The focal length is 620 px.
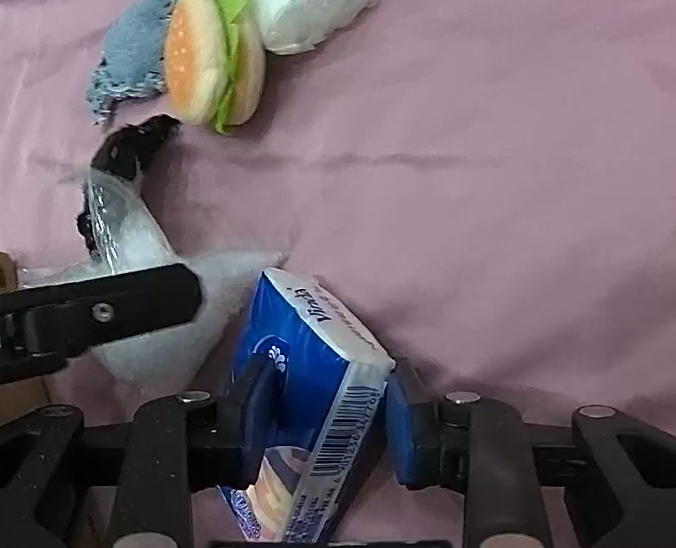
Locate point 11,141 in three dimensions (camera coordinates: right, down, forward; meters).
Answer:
(-0.191, -0.074, 0.323)

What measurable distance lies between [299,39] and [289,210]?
56 millimetres

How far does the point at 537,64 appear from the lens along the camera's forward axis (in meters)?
0.154

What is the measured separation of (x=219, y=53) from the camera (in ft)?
0.606

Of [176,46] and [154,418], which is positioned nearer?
[154,418]

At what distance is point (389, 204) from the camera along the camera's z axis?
17.5cm

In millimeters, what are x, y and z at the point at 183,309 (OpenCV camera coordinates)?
(-42, 10, 168)

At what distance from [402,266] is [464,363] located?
0.033 metres

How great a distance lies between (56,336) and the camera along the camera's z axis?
13.3 cm

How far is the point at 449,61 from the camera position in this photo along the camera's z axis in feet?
0.560

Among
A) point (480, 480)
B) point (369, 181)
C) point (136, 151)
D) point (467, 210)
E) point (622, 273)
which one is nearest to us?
point (480, 480)

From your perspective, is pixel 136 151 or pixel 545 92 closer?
pixel 545 92

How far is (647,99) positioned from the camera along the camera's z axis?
0.442 ft

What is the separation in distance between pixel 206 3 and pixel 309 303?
0.109 m

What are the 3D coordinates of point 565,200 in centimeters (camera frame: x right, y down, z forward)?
(5.5, -1.7, 14.4)

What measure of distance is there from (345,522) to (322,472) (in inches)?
1.31

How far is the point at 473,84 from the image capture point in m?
0.165

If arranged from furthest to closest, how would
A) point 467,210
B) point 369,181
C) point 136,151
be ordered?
point 136,151
point 369,181
point 467,210

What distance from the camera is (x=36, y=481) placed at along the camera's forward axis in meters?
0.069

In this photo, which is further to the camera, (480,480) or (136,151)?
(136,151)

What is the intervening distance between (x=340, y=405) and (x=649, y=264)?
76 mm

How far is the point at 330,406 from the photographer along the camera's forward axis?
124 millimetres
